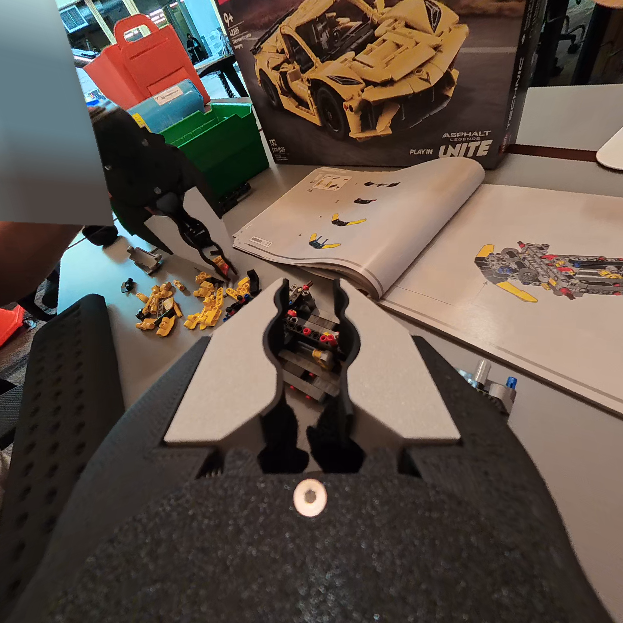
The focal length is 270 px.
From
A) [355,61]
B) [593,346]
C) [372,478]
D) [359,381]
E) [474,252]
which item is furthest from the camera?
[355,61]

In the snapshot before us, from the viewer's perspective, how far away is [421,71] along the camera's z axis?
0.932 ft

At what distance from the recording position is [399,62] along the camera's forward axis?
29.0 cm

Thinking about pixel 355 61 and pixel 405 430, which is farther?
pixel 355 61

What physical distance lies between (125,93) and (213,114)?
0.84 meters

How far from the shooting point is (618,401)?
0.15m

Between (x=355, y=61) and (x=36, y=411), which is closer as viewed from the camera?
(x=36, y=411)

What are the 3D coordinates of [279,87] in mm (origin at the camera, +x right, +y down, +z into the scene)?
(-47, -333, 405)

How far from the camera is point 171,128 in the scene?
578mm

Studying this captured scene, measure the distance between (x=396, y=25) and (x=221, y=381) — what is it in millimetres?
378

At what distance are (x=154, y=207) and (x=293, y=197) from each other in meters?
0.20

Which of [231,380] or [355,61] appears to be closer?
[231,380]

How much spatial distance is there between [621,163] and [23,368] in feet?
8.19

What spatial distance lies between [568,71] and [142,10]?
6.17 metres

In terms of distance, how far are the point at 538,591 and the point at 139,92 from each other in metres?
1.54

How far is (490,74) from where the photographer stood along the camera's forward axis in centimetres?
25.3

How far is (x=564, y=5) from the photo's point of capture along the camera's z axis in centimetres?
119.8

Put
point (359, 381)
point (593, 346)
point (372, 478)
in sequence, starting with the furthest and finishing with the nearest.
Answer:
1. point (593, 346)
2. point (359, 381)
3. point (372, 478)

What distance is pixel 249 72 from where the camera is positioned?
0.42 m

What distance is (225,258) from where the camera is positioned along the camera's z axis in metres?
0.32

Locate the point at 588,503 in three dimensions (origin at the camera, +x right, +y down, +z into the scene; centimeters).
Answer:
(13.3, 9.2, 12.9)

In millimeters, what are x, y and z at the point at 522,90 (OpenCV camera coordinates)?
(215, -224, 272)

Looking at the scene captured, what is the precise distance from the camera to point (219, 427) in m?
0.07
